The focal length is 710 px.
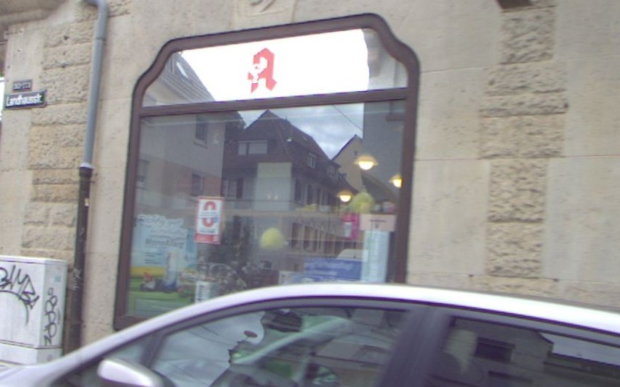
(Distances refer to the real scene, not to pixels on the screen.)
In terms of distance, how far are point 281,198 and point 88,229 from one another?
78.6 inches

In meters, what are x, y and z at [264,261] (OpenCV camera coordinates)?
(-0.45, 0.65, 7.02)

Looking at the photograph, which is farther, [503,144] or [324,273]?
[324,273]

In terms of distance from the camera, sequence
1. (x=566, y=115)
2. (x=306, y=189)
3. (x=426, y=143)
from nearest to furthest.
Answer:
(x=566, y=115) < (x=426, y=143) < (x=306, y=189)

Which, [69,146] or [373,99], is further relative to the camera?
[69,146]

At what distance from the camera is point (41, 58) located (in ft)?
26.0

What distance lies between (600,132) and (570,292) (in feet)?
3.63

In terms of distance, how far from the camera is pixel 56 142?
300 inches

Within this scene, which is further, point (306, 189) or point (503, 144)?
point (306, 189)

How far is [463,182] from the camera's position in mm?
5616

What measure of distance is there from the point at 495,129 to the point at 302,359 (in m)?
2.64

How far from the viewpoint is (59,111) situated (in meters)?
7.66

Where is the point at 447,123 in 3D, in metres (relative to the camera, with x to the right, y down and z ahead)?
(1.06, -0.51, 5.75)

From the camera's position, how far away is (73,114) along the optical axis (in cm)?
753

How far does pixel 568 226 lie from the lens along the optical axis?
525cm

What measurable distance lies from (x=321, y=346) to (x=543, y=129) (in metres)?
2.65

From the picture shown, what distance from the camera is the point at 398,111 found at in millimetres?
6033

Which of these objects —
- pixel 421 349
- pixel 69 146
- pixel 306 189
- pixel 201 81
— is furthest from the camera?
pixel 306 189

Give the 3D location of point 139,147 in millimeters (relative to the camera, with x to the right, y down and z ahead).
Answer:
(-1719, -437, 7149)

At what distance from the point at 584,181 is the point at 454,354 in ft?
11.3

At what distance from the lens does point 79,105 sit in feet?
24.7

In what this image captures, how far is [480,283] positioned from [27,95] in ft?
17.3

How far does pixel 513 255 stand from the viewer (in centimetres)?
534
